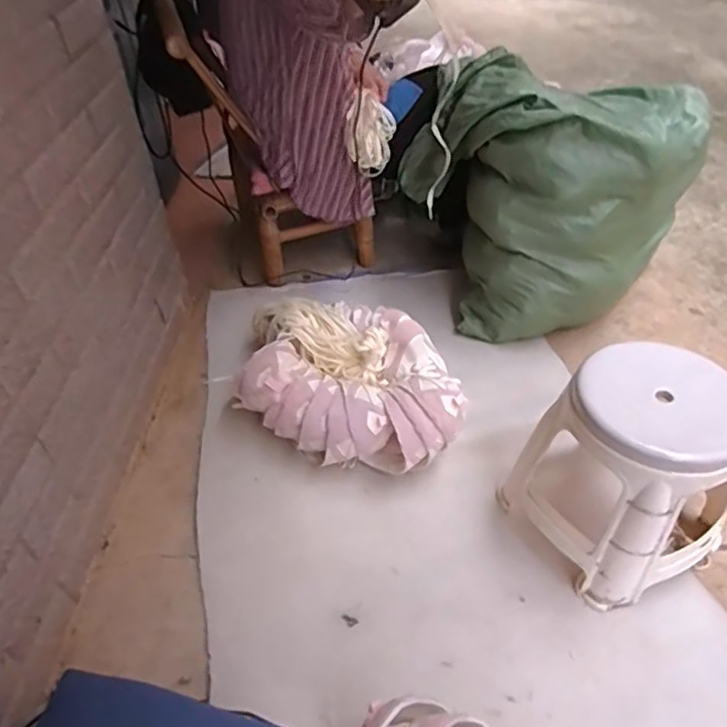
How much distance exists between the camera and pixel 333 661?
88.3 centimetres

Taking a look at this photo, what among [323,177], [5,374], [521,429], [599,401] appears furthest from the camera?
[323,177]

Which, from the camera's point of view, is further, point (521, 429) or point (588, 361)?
point (521, 429)

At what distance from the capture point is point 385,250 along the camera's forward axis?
5.742 ft

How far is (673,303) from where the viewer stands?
1.555m

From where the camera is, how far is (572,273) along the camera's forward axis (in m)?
1.279

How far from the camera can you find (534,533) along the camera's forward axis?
1.028 metres

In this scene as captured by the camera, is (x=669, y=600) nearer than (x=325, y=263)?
Yes

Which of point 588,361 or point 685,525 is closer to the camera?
point 588,361

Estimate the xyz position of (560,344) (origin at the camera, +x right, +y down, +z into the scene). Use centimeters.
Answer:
(47.4, -4.4, 144.9)

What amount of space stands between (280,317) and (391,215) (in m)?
0.709

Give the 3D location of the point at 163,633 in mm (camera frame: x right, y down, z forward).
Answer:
(-314, 424, 921)

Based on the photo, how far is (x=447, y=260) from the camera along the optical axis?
1650mm

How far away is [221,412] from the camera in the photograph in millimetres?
1228

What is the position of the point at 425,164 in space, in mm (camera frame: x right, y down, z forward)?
(148, -467, 1464)

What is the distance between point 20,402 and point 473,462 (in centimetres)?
77.1

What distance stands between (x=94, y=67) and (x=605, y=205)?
0.942 metres

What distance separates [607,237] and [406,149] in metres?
0.510

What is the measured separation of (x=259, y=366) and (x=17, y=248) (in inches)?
16.76

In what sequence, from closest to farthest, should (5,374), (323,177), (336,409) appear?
(5,374), (336,409), (323,177)

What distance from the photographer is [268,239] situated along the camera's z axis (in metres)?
1.507

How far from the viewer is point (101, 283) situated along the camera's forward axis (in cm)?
104.3

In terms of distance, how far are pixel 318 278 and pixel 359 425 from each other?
0.649 metres
